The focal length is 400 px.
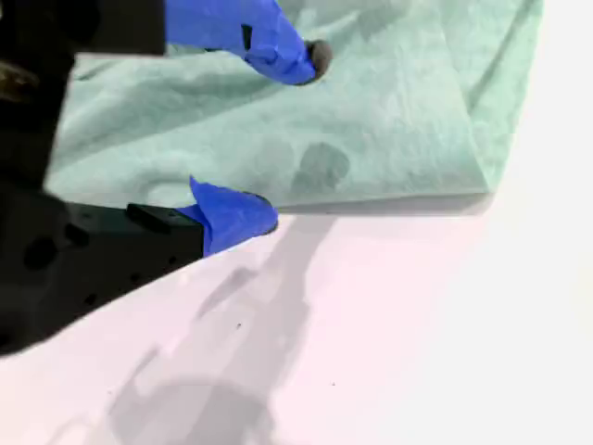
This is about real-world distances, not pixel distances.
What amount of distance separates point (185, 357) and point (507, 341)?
0.355 ft

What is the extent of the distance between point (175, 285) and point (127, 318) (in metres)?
0.024

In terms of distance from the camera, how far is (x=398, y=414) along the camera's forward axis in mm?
114

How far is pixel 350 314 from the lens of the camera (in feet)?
0.433

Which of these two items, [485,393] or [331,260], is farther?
[331,260]

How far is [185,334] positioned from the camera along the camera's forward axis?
0.498 feet

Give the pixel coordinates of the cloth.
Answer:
[371,121]

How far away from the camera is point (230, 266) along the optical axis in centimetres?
15.9

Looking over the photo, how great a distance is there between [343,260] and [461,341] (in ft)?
0.153

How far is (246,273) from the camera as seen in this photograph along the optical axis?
0.508ft

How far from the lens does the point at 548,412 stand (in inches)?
4.21

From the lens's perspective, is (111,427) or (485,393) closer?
(485,393)

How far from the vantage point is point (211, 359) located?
14.3 centimetres

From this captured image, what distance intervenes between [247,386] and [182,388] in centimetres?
2.6

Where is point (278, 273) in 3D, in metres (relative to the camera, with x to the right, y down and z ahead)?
(-0.015, 0.025, 0.150)

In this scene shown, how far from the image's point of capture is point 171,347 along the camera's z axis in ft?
0.497

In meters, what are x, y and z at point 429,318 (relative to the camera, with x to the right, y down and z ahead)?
(0.034, 0.035, 0.123)

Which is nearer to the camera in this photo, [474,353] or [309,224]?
[474,353]
